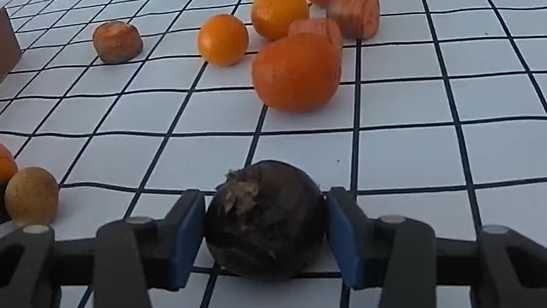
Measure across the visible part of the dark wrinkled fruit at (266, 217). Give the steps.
True size ~ 3.5 cm
Endpoints: (251, 277), (280, 162)
Size in pixels = sqrt((280 - 251)**2 + (277 - 162)**2) = 119 px
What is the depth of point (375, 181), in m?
0.186
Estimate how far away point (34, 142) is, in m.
0.254
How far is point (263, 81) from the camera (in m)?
0.223
